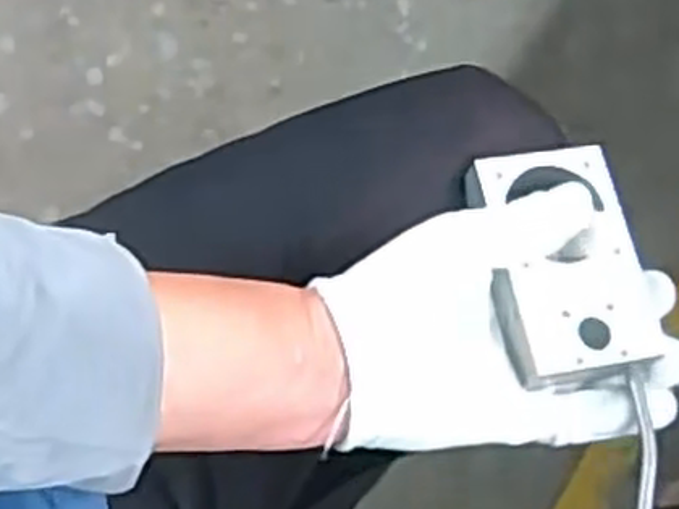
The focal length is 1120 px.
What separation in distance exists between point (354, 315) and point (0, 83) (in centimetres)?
76.5

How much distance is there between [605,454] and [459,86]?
1.775 ft

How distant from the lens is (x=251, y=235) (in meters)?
0.477

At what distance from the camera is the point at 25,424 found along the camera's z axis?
35.4cm

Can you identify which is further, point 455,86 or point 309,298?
point 455,86

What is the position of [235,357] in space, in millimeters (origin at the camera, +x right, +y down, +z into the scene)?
(-38, 37, 405)

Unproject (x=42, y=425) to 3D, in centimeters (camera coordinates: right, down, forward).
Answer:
(-9.5, 5.5, 35.8)

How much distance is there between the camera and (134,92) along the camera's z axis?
110.1 cm

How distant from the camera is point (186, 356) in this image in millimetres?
395

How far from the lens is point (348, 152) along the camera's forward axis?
51.7cm

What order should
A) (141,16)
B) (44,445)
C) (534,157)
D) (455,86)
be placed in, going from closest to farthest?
(44,445), (534,157), (455,86), (141,16)

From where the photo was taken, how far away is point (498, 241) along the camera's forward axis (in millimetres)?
468

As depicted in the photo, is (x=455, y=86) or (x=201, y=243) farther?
(x=455, y=86)

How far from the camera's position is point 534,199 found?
471 mm

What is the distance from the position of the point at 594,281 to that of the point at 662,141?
2.190ft

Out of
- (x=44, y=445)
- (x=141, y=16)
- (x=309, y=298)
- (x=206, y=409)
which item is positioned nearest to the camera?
(x=44, y=445)

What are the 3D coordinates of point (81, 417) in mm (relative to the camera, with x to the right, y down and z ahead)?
(-84, 53, 366)

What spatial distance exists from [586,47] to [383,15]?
0.204 meters

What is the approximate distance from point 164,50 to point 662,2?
1.633ft

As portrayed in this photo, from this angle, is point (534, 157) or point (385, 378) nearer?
point (385, 378)

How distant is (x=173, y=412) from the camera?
15.61 inches

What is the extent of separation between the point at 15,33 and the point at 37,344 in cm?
83.7

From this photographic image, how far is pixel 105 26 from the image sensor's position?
111.8 cm
